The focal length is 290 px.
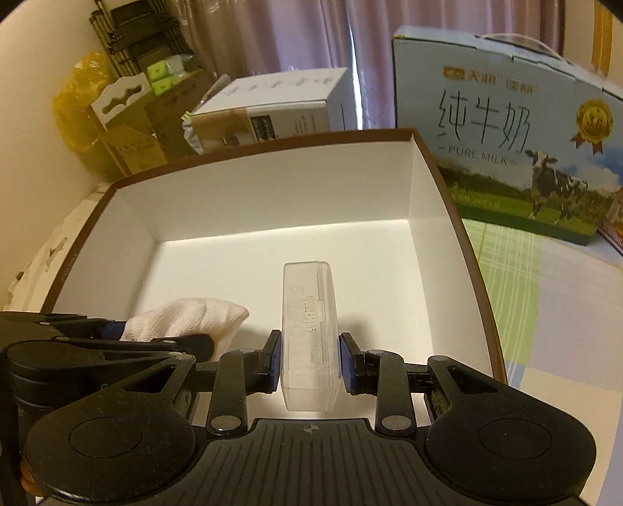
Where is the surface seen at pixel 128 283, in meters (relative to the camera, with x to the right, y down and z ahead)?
(-0.224, 0.017, 0.308)

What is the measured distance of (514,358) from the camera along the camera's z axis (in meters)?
0.205

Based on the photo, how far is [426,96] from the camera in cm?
21.1

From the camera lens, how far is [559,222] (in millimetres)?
246

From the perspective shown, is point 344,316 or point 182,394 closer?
point 182,394

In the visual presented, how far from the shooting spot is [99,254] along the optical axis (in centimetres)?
26.1

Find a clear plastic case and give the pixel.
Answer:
[309,331]

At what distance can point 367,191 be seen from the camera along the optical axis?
0.290 meters

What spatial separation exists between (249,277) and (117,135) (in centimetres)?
93.7

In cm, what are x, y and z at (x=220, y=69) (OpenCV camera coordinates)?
(-48.5, -107.6, 124.4)

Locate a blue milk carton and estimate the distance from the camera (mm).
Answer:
[506, 125], 197 mm

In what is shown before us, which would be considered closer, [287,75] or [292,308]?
[292,308]

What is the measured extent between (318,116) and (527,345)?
309 millimetres

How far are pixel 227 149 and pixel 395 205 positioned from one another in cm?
18.4

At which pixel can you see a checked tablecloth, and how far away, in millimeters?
(545,311), 221 millimeters

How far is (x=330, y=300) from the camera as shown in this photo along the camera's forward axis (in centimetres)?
13.0

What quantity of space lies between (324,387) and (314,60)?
1.347 metres

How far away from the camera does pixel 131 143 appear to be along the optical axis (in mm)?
853

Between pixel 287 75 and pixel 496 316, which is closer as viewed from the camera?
pixel 496 316

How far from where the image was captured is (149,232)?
35.1 centimetres
